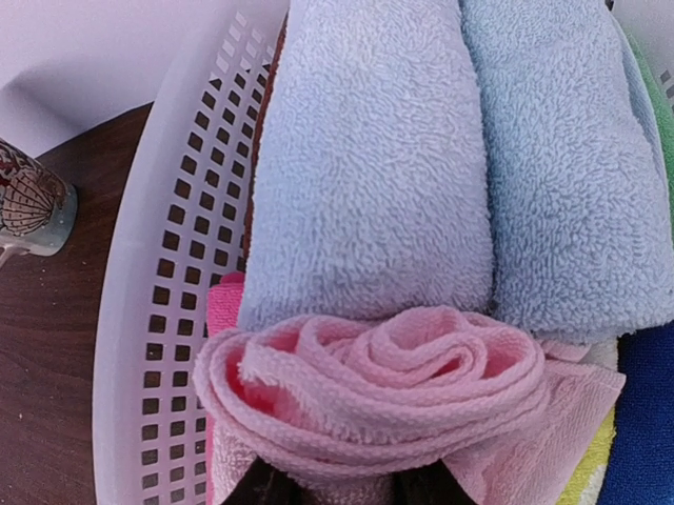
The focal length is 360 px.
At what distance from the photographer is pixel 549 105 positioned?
76 millimetres

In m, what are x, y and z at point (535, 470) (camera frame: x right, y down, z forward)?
(0.057, 0.065, 0.080)

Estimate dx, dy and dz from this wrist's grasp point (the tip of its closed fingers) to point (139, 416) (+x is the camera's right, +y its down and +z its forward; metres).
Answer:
(-0.073, 0.004, 0.010)

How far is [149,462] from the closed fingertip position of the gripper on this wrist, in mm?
76

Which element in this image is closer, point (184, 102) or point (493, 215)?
point (493, 215)

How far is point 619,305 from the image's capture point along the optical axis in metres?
0.064

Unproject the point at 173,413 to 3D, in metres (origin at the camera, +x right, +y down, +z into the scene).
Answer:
(-0.063, 0.061, 0.114)

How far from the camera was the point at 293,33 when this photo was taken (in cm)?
9.3

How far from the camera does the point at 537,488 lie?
0.263ft

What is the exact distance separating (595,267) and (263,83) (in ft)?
0.522

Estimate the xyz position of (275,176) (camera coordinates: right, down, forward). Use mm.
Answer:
(-16, -18, 84)

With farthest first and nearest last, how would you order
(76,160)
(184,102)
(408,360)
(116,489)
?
(76,160), (184,102), (116,489), (408,360)

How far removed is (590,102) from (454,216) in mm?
51

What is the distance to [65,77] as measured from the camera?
8.29 inches

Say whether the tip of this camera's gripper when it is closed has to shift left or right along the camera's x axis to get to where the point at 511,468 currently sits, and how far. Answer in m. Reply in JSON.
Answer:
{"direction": "right", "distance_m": 0.045}

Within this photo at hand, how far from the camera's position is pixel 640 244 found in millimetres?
63

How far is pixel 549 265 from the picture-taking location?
7.2cm

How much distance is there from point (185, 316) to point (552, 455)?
0.134m

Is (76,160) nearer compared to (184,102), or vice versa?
(184,102)

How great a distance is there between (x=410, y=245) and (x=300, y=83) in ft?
0.167

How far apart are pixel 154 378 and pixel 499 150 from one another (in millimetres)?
131

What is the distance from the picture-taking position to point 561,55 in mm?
77

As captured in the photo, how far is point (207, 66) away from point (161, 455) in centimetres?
15.7

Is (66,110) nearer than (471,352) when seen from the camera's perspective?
No

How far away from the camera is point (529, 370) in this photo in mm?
64

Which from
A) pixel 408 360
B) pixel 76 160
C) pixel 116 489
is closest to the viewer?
pixel 408 360

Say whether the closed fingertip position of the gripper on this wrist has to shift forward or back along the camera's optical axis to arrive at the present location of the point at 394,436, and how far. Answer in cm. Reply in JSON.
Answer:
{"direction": "back", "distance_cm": 3.3}
